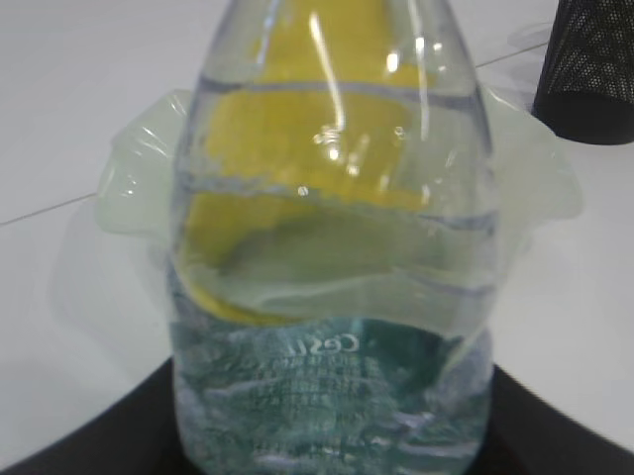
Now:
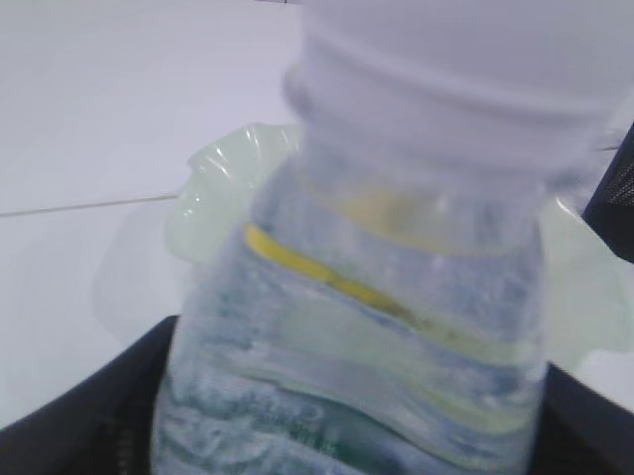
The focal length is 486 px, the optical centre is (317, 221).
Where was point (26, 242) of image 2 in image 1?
out of view
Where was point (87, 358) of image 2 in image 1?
[53, 354]
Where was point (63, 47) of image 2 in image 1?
out of view
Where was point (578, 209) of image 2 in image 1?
[526, 105]
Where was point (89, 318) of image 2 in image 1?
[49, 316]
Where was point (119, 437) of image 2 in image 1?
on the gripper
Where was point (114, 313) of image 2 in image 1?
[73, 306]
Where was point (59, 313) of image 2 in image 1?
[18, 318]
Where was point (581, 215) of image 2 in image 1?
[532, 107]
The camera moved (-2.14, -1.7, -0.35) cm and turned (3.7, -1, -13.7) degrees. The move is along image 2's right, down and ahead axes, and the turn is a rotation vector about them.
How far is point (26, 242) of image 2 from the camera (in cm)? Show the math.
In image 1: out of view, so can't triangulate
Estimated depth ≈ 26.0 cm
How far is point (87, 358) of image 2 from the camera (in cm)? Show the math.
In image 1: (53, 354)
Lens distortion: small
Corrected for the turn = (53, 354) rotated by (-3.7, 1, 13.7) degrees = (32, 320)
Shift in x = 32 - 87 = -55 px
Pixels from centre = 32 - 317 = -285 px
Depth = (focal length × move right - pixels from centre × move ahead) / shift = (486 × (-2.14) - (-285) × (-0.35)) / (-55) = (-1040.04 - 99.75) / (-55) = -1139.79 / (-55) = 20.7 cm
